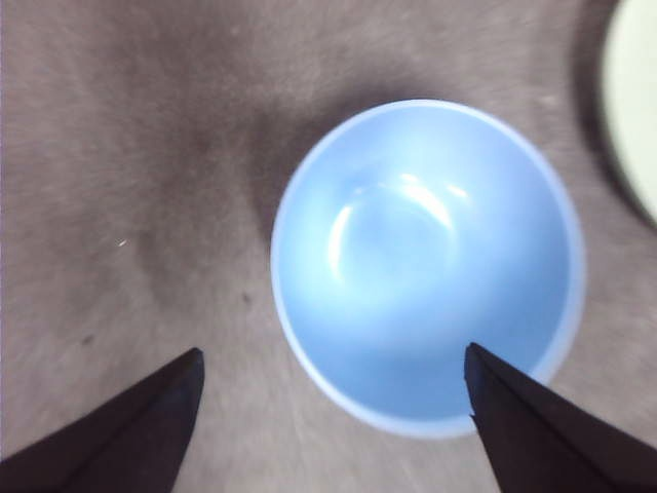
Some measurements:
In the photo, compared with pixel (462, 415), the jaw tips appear higher.
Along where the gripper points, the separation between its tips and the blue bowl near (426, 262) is 12.2 centimetres.
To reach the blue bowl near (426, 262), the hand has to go right.
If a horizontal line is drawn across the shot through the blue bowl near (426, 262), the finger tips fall below it.
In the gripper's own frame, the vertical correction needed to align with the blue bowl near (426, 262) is 2.2 centimetres down.
